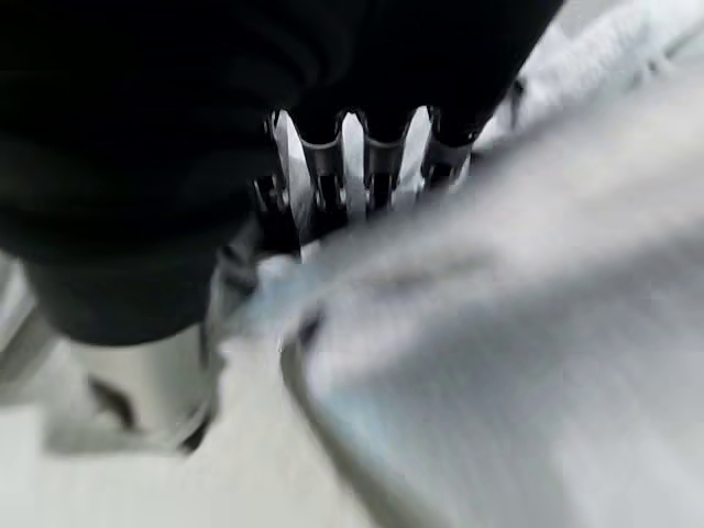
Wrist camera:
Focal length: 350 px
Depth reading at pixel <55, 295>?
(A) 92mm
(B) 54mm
A
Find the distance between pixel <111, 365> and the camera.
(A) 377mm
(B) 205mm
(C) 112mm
C
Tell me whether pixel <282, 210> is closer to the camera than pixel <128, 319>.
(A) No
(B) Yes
A
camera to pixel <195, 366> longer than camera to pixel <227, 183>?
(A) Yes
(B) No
A
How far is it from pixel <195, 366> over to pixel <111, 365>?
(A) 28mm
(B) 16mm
A
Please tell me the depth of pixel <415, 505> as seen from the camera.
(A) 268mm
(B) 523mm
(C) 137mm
C
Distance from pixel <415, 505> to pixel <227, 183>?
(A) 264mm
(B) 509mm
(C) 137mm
C
